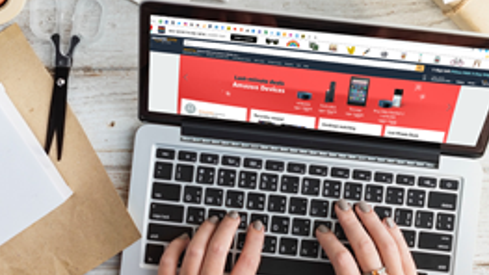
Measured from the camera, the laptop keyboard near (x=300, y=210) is 65.5 centimetres away.
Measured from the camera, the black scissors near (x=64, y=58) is 66.0 centimetres away.
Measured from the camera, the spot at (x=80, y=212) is 66.3 centimetres away.
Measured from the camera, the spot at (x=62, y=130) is 66.3 centimetres away.
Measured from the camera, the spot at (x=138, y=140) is 65.6 centimetres away.
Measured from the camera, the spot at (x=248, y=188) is 65.5 centimetres away.
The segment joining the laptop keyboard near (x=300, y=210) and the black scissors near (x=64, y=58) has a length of 24.9 centimetres.
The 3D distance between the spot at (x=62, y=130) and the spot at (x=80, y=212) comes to 7.5 centimetres.
